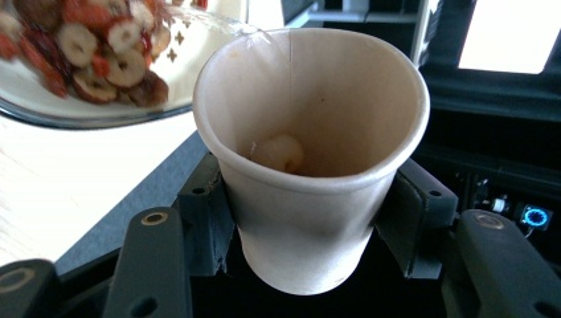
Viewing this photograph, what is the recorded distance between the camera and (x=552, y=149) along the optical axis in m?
0.983

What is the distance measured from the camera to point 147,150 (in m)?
0.284

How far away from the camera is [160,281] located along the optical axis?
50mm

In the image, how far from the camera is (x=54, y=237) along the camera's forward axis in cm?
22.9

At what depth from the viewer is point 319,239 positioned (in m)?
0.073

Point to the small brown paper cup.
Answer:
[311, 153]

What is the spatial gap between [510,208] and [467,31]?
877mm

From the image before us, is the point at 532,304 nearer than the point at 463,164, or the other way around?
the point at 532,304

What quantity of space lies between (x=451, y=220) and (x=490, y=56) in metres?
1.744

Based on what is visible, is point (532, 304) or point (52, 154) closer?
point (532, 304)

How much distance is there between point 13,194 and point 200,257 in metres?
0.203

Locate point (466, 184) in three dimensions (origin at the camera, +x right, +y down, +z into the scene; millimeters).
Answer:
(727, 102, 1114)

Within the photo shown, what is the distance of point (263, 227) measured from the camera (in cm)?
7.6

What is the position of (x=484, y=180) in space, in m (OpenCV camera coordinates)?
(0.765, 0.082, 1.066)

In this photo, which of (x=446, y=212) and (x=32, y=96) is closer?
(x=446, y=212)

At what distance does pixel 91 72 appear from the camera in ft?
0.379

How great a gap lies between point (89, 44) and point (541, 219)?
4.400 feet

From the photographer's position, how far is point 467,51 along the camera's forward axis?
4.733ft
